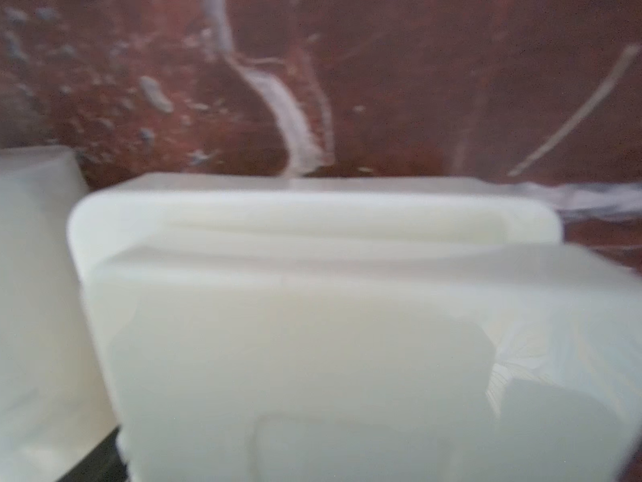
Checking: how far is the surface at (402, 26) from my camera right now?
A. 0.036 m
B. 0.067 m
B
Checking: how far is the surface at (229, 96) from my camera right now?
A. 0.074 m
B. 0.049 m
A
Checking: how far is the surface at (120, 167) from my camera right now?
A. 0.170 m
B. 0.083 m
B
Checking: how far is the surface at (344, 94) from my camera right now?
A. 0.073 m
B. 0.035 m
A
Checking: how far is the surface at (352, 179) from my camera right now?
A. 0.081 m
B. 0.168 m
A
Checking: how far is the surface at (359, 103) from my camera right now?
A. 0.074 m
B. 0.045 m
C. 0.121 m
A
